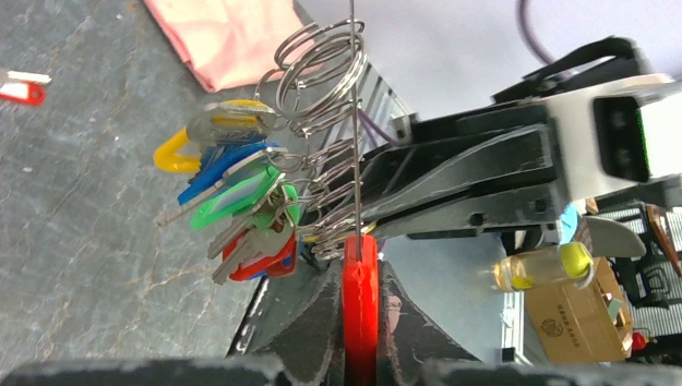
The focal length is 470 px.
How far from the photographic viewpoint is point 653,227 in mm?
2993

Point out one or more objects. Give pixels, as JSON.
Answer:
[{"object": "rings", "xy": [319, 55]}, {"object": "red grip", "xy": [361, 284]}]

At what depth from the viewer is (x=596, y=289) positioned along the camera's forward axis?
2.642 meters

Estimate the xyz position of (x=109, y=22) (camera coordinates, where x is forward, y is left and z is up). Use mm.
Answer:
(472, 223, 165)

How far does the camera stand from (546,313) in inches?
110.79

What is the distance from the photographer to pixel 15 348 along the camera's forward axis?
1.090 feet

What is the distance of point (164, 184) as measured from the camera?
17.99 inches

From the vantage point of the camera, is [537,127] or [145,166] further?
[145,166]

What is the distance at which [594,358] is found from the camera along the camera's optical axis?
106.43 inches

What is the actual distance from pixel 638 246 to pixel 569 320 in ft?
2.199

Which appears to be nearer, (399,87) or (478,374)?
(478,374)

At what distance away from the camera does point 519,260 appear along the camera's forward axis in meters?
0.890

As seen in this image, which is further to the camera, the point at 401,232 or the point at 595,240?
the point at 595,240

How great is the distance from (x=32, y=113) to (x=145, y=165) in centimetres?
9.5

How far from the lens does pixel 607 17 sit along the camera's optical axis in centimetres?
66.3

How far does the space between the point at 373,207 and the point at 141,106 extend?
1.064ft

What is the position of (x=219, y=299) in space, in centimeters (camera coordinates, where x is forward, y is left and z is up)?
(46.0, 11.6, -10.3)

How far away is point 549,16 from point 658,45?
6.57 inches
